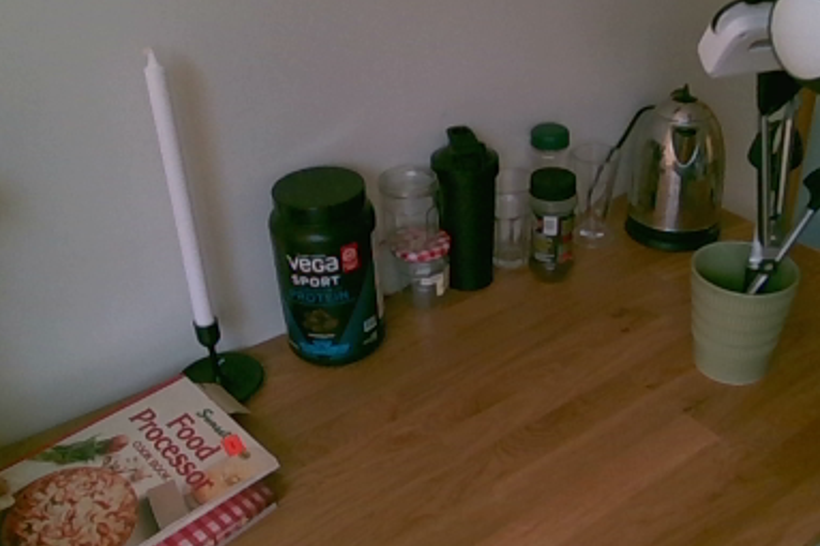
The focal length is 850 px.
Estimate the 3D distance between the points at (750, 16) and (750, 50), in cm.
3.9
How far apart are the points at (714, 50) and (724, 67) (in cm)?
2.3
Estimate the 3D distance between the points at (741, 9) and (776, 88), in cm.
14.4
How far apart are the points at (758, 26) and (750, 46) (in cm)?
3.0
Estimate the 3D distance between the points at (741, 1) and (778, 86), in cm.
15.2
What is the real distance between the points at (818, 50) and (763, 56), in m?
0.203
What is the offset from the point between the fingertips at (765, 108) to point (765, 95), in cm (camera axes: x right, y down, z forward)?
-1.2, -0.8, -3.5
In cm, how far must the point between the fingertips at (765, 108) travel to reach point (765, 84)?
4.8
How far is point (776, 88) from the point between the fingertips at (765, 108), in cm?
5.6
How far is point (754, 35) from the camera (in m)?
0.753
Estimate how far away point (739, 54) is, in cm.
77.8
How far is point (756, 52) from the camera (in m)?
0.779
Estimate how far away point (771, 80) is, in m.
0.846
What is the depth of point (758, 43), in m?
0.771
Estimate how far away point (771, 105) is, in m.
0.887
